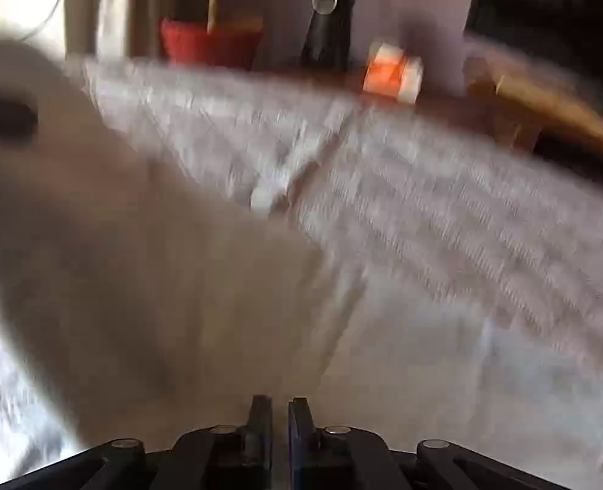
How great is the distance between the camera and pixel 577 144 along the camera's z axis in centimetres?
83.4

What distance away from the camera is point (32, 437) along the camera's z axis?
0.140 m

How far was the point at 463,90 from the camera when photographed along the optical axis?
116.7 centimetres

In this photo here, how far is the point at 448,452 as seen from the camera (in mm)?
80

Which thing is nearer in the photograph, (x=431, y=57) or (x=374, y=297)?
(x=374, y=297)

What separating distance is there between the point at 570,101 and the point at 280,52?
802mm

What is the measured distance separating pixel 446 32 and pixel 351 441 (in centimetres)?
128.8

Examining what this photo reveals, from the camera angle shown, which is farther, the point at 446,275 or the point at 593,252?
the point at 593,252

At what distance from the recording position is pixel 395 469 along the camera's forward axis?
7.4 cm

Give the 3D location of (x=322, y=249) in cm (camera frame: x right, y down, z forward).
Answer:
(1.2, 0.2, 25.7)

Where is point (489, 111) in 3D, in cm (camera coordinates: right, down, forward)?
(47.6, -35.1, 104.2)

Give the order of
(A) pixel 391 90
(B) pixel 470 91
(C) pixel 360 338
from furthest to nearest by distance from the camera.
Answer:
(A) pixel 391 90 > (B) pixel 470 91 > (C) pixel 360 338

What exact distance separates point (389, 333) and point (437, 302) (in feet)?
0.168

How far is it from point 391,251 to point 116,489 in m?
0.229

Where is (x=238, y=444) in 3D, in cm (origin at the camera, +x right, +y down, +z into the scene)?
(-1.4, 4.3, 9.0)

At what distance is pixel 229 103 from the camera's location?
1.455ft

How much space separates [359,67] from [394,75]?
0.585 feet

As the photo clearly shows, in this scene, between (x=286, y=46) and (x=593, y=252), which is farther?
(x=286, y=46)

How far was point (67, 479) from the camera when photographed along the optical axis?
0.065 meters

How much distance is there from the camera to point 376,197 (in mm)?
322

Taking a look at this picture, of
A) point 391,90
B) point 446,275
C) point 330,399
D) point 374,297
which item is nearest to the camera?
point 330,399

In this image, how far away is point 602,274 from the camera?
29.9 cm

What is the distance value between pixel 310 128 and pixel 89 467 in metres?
0.374
